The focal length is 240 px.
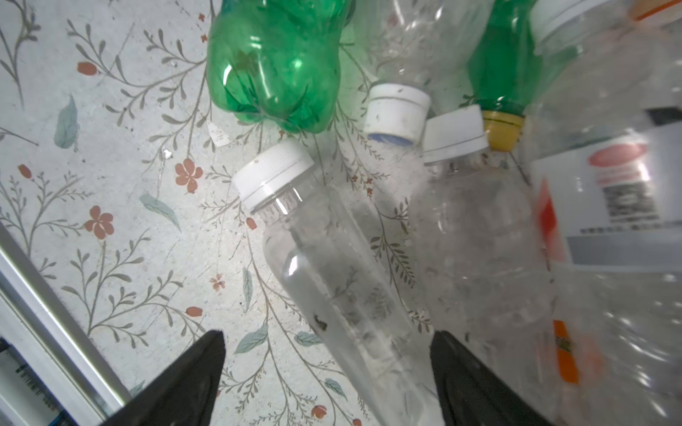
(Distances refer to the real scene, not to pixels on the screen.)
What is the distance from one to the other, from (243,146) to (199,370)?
0.114 m

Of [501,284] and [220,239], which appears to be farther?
[220,239]

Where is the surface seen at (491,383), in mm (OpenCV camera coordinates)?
(44, 45, 65)

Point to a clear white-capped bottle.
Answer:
[332,265]

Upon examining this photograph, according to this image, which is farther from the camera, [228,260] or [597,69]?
[228,260]

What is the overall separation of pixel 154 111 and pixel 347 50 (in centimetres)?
12.4

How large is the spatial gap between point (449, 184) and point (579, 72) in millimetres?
76

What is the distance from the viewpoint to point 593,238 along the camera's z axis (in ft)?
0.324

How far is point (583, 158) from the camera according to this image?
97 mm

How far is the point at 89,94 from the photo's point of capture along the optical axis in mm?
142

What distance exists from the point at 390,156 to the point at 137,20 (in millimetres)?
168

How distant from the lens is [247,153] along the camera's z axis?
0.501 feet

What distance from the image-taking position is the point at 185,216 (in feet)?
0.510

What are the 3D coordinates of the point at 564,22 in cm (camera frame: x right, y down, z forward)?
(10.7, -7.9, 10.8)

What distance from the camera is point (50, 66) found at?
0.138m

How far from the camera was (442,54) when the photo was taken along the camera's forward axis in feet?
0.347

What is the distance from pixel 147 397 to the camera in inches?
2.47

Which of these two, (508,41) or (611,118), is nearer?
(611,118)
